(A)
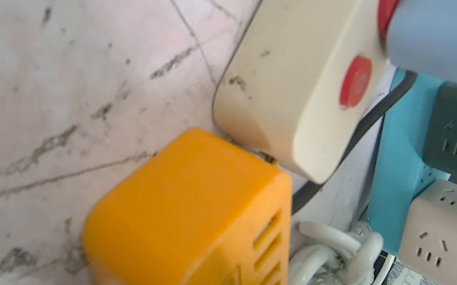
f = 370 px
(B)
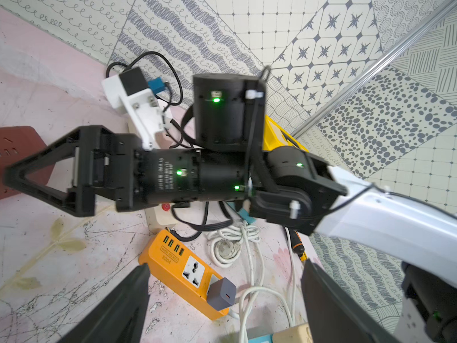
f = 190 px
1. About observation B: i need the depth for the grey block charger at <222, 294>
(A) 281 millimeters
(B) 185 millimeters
(A)
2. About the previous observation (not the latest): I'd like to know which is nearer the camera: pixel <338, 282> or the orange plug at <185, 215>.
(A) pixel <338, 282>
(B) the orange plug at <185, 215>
(B)
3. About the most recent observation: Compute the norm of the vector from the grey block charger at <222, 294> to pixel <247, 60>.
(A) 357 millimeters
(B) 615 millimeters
(B)
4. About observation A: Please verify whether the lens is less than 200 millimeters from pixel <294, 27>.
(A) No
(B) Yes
(B)
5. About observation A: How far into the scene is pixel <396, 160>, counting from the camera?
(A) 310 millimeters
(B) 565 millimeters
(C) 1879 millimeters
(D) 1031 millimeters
(A)
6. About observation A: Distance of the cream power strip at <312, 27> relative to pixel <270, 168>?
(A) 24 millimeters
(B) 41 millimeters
(B)
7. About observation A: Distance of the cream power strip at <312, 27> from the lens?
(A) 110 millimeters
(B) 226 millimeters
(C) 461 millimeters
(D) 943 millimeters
(A)
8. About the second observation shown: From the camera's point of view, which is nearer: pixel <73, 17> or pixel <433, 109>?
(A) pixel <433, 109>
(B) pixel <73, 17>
(B)
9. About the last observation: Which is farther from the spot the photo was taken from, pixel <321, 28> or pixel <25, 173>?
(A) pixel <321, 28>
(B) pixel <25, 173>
(A)
